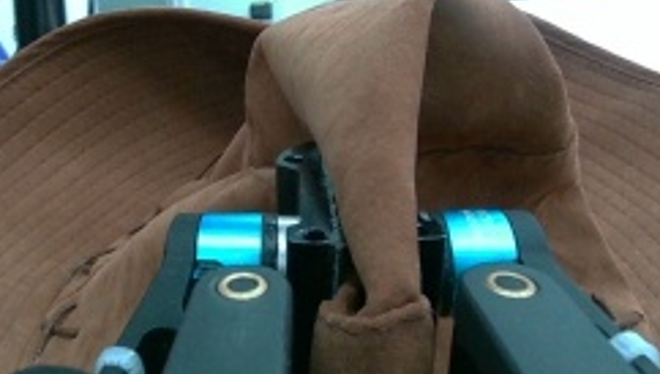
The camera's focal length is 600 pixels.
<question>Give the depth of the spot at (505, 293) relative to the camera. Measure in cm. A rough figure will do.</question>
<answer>Around 7 centimeters.</answer>
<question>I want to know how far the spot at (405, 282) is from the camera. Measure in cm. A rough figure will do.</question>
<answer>Around 8 centimeters.</answer>
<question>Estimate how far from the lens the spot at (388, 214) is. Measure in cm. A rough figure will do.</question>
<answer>Roughly 8 centimeters from the viewpoint.</answer>
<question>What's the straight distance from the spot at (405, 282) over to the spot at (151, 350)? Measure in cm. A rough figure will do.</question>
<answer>3 centimeters or so.</answer>
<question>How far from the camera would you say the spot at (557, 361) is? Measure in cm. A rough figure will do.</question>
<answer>The depth is 6 centimeters.</answer>
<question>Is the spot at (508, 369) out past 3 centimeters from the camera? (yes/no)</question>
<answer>yes</answer>
